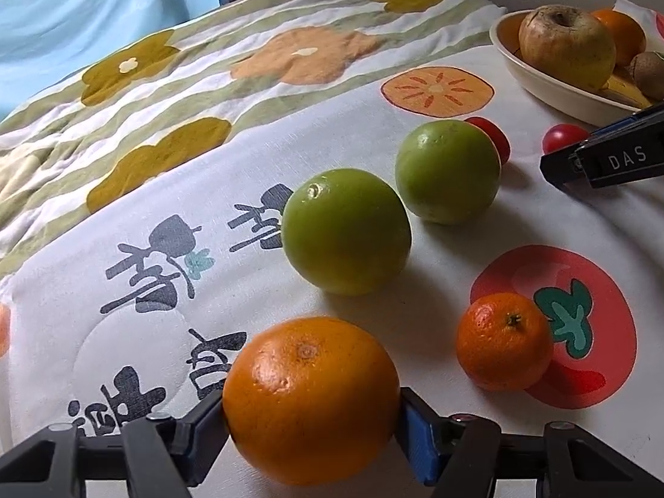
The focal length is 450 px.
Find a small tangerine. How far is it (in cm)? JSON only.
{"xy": [502, 341], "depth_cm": 15.1}
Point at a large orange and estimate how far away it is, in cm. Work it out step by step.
Position in the image: (312, 397)
Endpoints: (225, 418), (399, 383)
Apparent size = sqrt((399 - 225)^2 + (418 - 383)^2) = 177 px
Physical size: about 5.4 cm
Distance from the camera = focal length * physical size / apparent size = 450 * 5.4 / 177 = 13.7 cm
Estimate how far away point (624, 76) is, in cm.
28.4
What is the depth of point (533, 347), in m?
0.149
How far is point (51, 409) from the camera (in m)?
0.197
